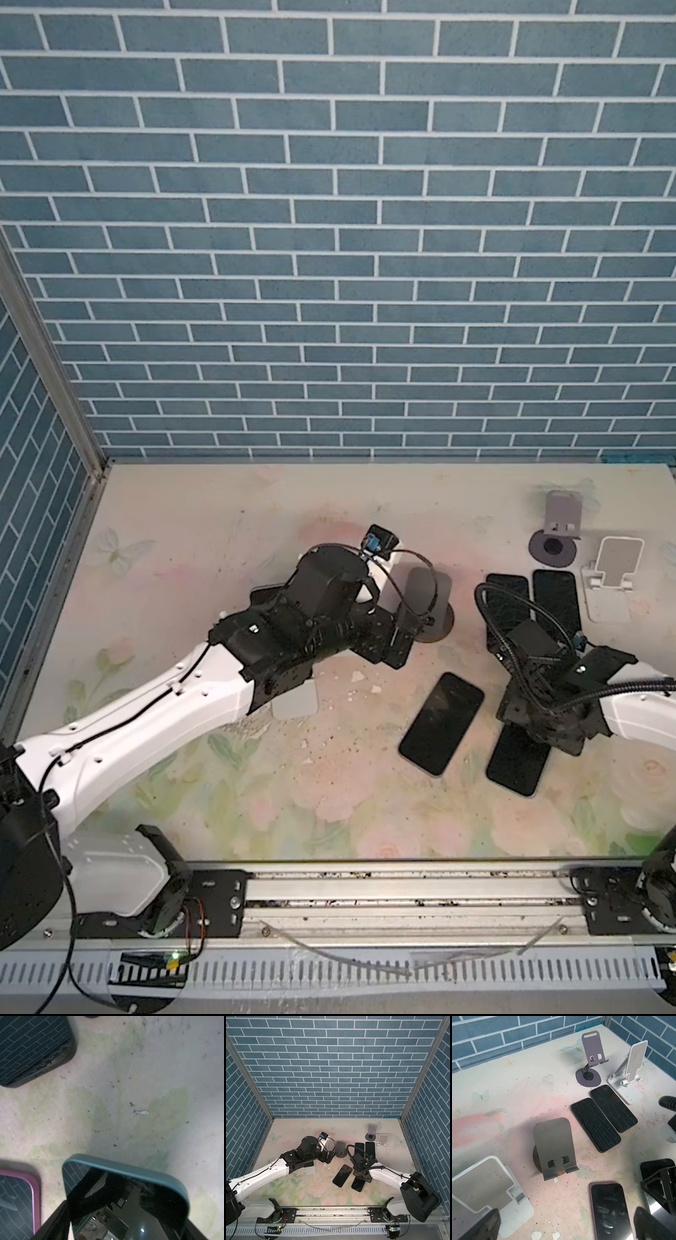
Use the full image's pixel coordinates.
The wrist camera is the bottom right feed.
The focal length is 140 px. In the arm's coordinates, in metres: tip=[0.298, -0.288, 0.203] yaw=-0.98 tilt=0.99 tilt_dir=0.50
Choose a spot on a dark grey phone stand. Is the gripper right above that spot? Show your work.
Dark grey phone stand: pixel (553, 1147)
Spot straight below the gripper: (554, 1213)
Gap right in the picture: about -0.008 m
Gap up in the picture: about 0.096 m
Picture right, in the arm's axes = (cos(yaw), sin(yaw)) = (cos(-0.98), sin(-0.98)) = (0.557, -0.830)
Picture up, in the arm's axes = (-sin(yaw), cos(yaw)) = (0.830, 0.557)
Move = gap right * picture right + gap up * picture up = -0.008 * (0.557, -0.830) + 0.096 * (0.830, 0.557) = (0.075, 0.060) m
New position = tip + move = (0.298, -0.288) + (0.075, 0.060) = (0.373, -0.228) m
Length of the move = sqrt(0.075^2 + 0.060^2) = 0.096 m
Lined up (within 0.02 m)? 0.096 >= 0.02, so no
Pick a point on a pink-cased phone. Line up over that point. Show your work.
Pink-cased phone: pixel (608, 1210)
Spot straight below the gripper: (554, 1213)
Gap right in the picture: about 0.105 m
Gap up in the picture: about 0.004 m
Picture right, in the arm's axes = (cos(yaw), sin(yaw)) = (cos(-0.98), sin(-0.98)) = (0.557, -0.830)
Picture up, in the arm's axes = (-sin(yaw), cos(yaw)) = (0.830, 0.557)
Move = gap right * picture right + gap up * picture up = 0.105 * (0.557, -0.830) + 0.004 * (0.830, 0.557) = (0.062, -0.085) m
New position = tip + move = (0.298, -0.288) + (0.062, -0.085) = (0.360, -0.373) m
Length of the move = sqrt(0.062^2 + (-0.085)^2) = 0.105 m
Already lined up (within 0.02 m)? 0.105 >= 0.02, so no
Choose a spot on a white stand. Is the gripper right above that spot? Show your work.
White stand: pixel (482, 1187)
Spot straight below the gripper: (554, 1213)
Gap right in the picture: about -0.100 m
Gap up in the picture: about 0.027 m
Picture right, in the arm's axes = (cos(yaw), sin(yaw)) = (cos(-0.98), sin(-0.98)) = (0.557, -0.830)
Picture up, in the arm's axes = (-sin(yaw), cos(yaw)) = (0.830, 0.557)
Move = gap right * picture right + gap up * picture up = -0.100 * (0.557, -0.830) + 0.027 * (0.830, 0.557) = (-0.033, 0.098) m
New position = tip + move = (0.298, -0.288) + (-0.033, 0.098) = (0.265, -0.190) m
Length of the move = sqrt((-0.033)^2 + 0.098^2) = 0.103 m
Lined up (within 0.02 m)? 0.103 >= 0.02, so no
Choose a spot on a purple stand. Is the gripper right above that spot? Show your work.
Purple stand: pixel (593, 1051)
Spot straight below the gripper: (554, 1213)
Gap right in the picture: about 0.088 m
Gap up in the picture: about 0.363 m
Picture right, in the arm's axes = (cos(yaw), sin(yaw)) = (cos(-0.98), sin(-0.98)) = (0.557, -0.830)
Picture up, in the arm's axes = (-sin(yaw), cos(yaw)) = (0.830, 0.557)
Move = gap right * picture right + gap up * picture up = 0.088 * (0.557, -0.830) + 0.363 * (0.830, 0.557) = (0.350, 0.129) m
New position = tip + move = (0.298, -0.288) + (0.350, 0.129) = (0.648, -0.159) m
Length of the move = sqrt(0.350^2 + 0.129^2) = 0.373 m
Lined up (within 0.02 m)? 0.373 >= 0.02, so no
